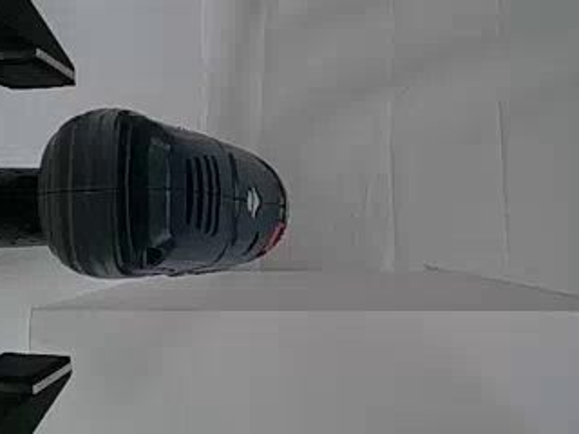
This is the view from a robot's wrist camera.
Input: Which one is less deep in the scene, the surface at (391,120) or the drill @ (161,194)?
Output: drill @ (161,194)
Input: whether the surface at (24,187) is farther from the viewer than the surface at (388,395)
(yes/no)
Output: No
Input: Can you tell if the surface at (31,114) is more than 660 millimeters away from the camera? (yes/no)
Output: No
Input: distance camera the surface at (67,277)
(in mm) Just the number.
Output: 303
